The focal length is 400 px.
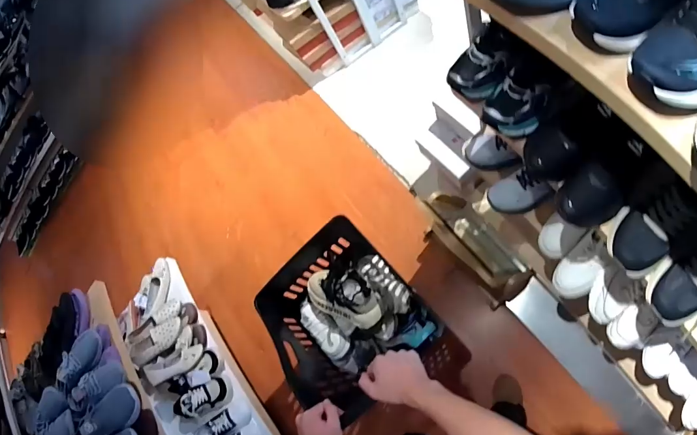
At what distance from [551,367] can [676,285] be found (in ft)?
2.506

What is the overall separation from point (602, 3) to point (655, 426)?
1.261 m

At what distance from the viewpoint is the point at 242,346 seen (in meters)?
1.440

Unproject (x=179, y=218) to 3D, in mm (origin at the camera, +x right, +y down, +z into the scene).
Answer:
(-816, -13, 1795)

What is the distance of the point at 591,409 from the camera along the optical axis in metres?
0.977

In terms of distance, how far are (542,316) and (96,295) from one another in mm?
1404

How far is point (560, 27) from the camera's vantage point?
37.5cm

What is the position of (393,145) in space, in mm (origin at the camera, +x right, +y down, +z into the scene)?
(162, -273, 1495)

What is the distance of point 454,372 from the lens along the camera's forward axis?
1228 millimetres

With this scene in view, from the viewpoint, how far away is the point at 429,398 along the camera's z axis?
47.9 centimetres

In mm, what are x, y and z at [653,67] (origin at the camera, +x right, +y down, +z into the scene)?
(271, -152, 273)

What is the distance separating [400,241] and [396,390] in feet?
2.898

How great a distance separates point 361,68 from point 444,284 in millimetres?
991

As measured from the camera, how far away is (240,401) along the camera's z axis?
106.4cm

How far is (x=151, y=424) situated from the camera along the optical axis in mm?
825

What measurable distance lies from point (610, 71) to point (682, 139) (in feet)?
0.355

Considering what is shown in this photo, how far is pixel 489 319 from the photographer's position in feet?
4.054

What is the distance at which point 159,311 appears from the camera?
1.177 metres
